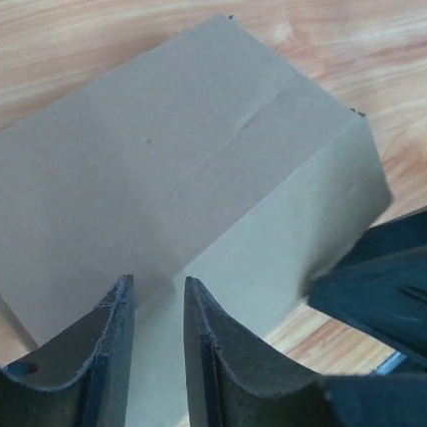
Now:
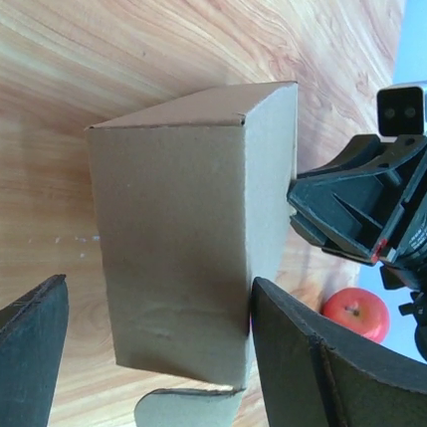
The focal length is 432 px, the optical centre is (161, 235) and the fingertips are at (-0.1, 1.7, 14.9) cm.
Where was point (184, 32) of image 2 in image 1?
[28, 8]
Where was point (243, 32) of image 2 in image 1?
out of view
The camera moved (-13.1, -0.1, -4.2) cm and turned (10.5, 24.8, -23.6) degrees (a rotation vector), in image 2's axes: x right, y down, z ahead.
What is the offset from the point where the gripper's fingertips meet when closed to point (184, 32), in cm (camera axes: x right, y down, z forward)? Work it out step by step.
Match in image 1: (28, 8)
Lens distortion: small
Corrected for the turn = (28, 8) rotated by (-10.5, -24.8, 23.6) degrees = (-82, -10)
Disparity in x = -82 − 184 = -266 px
Pixels from centre = -82 − 161 = -243 px
Depth = (focal length × move right − pixels from centre × move ahead) ÷ disparity = (432 × (-13.1) − (-243) × (-4.2)) ÷ (-266) = (-5659.2 − 1020.6) ÷ (-266) = -6679.8 ÷ (-266) = 25.1 cm
Right of the camera = (x − centre x) × depth ÷ focal length = (184 − 161) × 25.1 ÷ 432 = 1.3 cm
Down from the camera = (y − centre y) × depth ÷ focal length = (32 − 235) × 25.1 ÷ 432 = -11.8 cm
Offset = (right, down, depth) − fingertips = (1.3, -11.8, 25.1) − (-0.1, 1.7, 14.9) = (1.4, -13.5, 10.2) cm
If I closed now, would that point be between the fingertips? no
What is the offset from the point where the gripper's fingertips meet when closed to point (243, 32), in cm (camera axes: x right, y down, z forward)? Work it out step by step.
Match in image 1: out of view, so can't triangulate
Depth by eye ≈ 30.2 cm
Right of the camera = (x − centre x) × depth ÷ focal length = (243 − 161) × 30.2 ÷ 432 = 5.7 cm
Down from the camera = (y − centre y) × depth ÷ focal length = (32 − 235) × 30.2 ÷ 432 = -14.2 cm
Offset = (right, down, depth) − fingertips = (5.7, -14.2, 30.2) − (-0.1, 1.7, 14.9) = (5.8, -15.9, 15.3) cm
If I closed now, would that point be between the fingertips? no
